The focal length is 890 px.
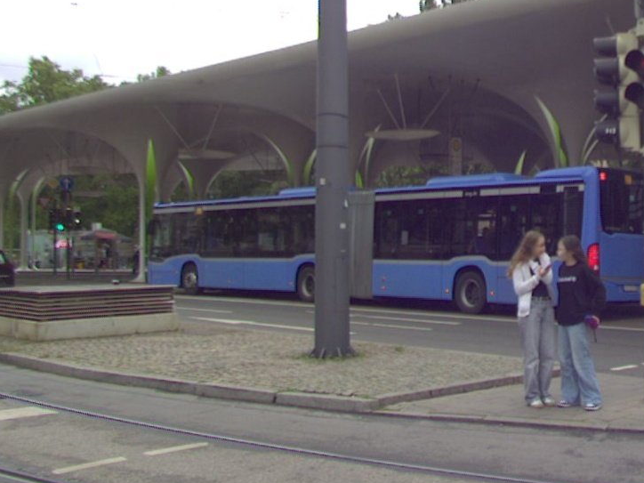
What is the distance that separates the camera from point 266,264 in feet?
83.5

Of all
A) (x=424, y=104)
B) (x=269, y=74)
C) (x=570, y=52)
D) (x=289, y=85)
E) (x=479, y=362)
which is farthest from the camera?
(x=424, y=104)

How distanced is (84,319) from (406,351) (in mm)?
4704

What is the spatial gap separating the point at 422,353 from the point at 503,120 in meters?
23.3

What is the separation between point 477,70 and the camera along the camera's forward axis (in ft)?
74.7

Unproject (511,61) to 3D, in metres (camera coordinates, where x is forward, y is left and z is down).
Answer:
(21.84, -4.75, -4.41)

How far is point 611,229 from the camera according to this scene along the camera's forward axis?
16.8 metres

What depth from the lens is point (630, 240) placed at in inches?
674

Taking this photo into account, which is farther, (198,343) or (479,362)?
(198,343)

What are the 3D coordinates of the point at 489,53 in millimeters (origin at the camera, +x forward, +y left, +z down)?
(21357, -4082, -4473)

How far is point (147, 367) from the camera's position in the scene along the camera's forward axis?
10611mm

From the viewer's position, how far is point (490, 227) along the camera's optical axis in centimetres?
2076

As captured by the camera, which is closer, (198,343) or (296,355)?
(296,355)

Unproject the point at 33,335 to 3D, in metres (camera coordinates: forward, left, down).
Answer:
(13.52, 3.89, 1.27)

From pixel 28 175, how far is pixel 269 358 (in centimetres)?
4394

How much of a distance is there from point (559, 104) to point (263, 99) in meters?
9.58

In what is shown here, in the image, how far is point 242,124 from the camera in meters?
36.4

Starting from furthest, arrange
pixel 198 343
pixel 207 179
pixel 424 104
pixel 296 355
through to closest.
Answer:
pixel 207 179, pixel 424 104, pixel 198 343, pixel 296 355

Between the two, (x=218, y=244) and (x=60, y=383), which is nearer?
(x=60, y=383)

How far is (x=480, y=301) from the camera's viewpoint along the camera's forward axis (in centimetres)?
1903

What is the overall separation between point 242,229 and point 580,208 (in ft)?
47.8

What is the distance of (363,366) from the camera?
10199 millimetres

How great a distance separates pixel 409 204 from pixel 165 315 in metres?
7.97
